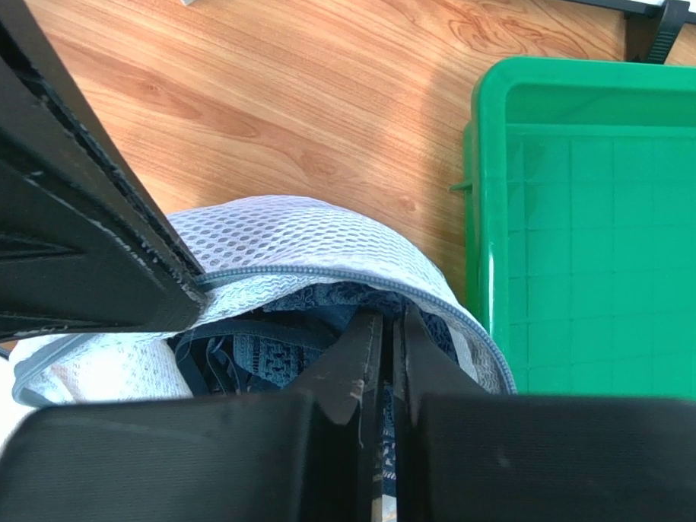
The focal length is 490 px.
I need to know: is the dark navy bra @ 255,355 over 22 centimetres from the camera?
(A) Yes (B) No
B
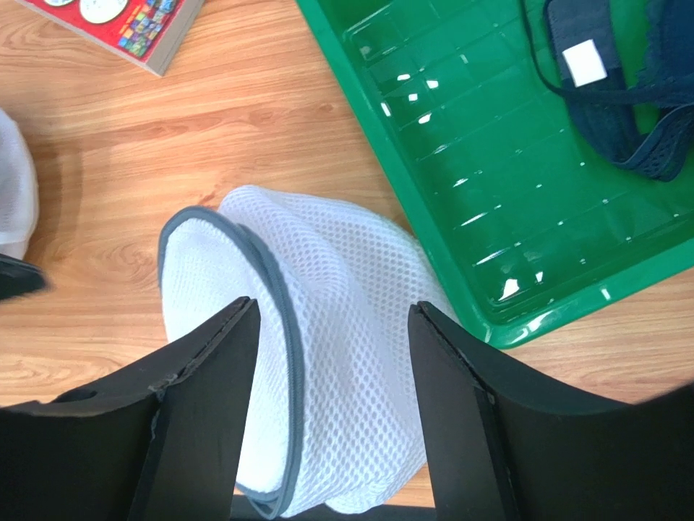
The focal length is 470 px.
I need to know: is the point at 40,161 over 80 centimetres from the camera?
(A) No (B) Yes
A
